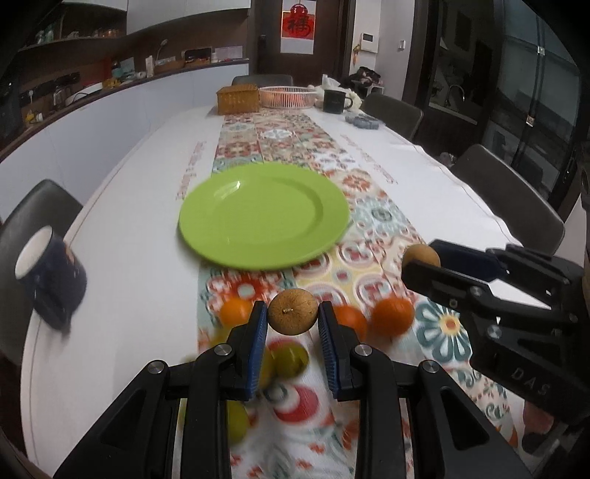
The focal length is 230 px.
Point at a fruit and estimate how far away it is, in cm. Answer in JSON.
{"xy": [292, 311], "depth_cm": 11.0}
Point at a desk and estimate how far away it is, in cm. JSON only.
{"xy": [147, 236], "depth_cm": 26.4}
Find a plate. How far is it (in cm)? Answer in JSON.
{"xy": [263, 217], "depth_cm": 28.8}
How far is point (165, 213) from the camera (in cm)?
29.8
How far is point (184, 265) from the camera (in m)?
0.23
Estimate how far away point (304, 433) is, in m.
0.13
